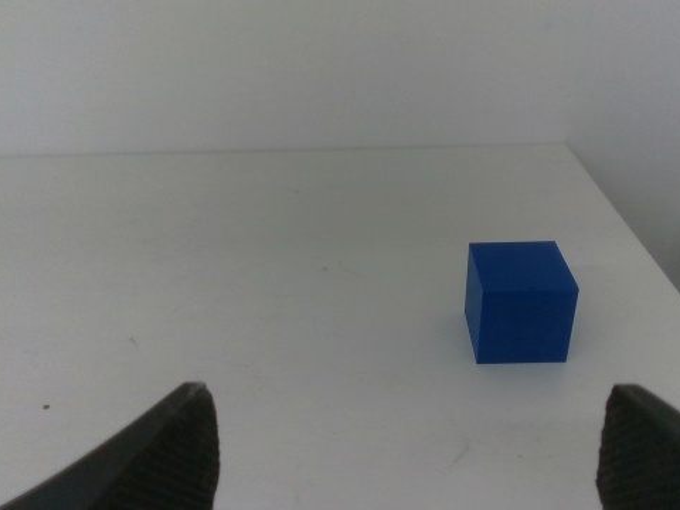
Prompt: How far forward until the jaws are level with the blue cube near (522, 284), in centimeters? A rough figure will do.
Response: 22cm.

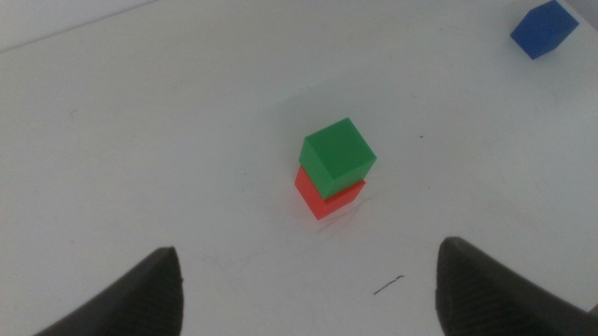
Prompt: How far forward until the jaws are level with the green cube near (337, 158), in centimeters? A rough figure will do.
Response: 26cm.

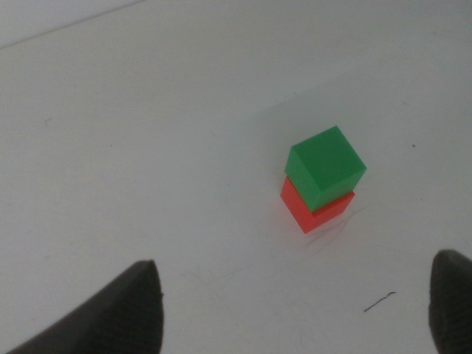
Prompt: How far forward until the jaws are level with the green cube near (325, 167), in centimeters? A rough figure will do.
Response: 26cm.

